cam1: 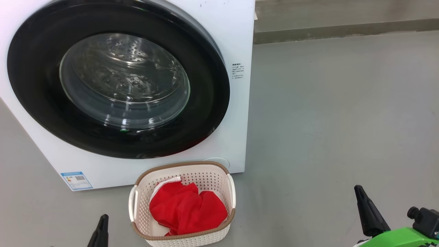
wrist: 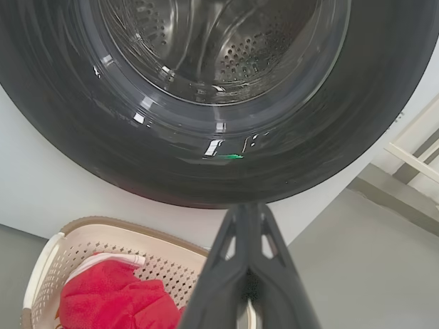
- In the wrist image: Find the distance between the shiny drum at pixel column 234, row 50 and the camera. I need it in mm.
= 441
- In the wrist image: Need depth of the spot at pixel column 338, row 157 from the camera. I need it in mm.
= 436
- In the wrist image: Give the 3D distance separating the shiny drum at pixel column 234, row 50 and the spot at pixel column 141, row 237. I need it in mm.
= 310
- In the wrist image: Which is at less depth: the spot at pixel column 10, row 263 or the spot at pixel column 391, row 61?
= spot at pixel column 391, row 61
